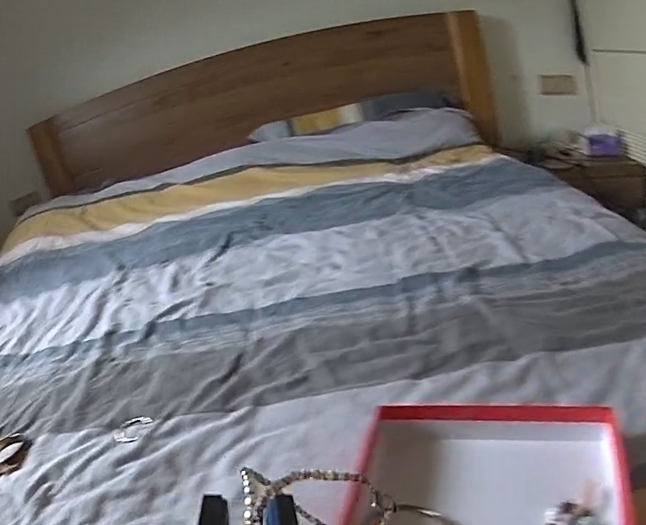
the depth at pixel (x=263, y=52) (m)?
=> Approximately 1.788 m
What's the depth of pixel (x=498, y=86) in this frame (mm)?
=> Approximately 1875 mm
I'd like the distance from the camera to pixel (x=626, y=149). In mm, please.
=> Approximately 1670 mm
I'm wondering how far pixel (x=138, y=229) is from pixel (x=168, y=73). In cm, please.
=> Approximately 77.4 cm
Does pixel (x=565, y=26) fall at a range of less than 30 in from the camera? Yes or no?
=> No
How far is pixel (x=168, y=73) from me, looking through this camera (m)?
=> Approximately 1.807 m
